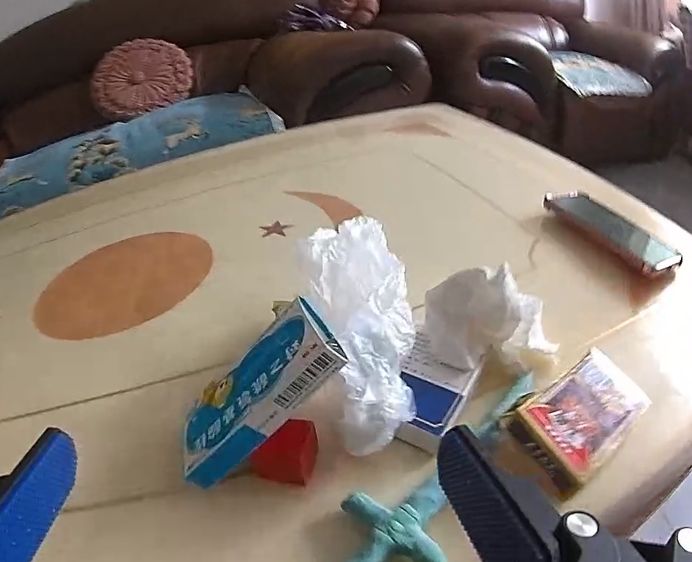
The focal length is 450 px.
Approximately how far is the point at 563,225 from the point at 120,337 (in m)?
0.471

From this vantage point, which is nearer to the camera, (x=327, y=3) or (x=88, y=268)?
(x=88, y=268)

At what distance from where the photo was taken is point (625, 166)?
5.735 feet

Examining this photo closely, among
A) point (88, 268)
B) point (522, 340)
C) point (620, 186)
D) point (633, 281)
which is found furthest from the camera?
point (620, 186)

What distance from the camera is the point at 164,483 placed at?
0.244m

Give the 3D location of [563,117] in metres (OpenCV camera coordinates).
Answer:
(0.825, -0.594, 1.450)

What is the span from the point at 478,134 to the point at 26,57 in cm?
163.9

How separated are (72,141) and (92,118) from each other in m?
0.238

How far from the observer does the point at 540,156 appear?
2.071ft

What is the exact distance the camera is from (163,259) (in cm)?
46.9

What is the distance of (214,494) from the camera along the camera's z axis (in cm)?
23.9

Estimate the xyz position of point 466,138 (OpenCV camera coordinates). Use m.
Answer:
(0.206, -0.234, 0.709)

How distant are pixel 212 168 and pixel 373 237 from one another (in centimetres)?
47.0

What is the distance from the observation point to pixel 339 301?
0.930 feet

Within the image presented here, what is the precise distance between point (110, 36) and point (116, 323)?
1500mm

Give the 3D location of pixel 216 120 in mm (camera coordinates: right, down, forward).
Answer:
(-339, -443, 1143)

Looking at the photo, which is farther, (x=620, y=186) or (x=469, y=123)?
(x=620, y=186)

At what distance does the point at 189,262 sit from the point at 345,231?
22.1 centimetres

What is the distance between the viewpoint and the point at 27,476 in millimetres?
75

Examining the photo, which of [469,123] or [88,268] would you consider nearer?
[88,268]

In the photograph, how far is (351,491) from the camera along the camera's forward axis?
0.785ft

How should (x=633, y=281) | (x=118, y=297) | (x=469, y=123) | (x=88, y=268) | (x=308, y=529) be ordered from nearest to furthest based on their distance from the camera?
(x=308, y=529), (x=633, y=281), (x=118, y=297), (x=88, y=268), (x=469, y=123)

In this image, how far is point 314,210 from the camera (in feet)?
1.738
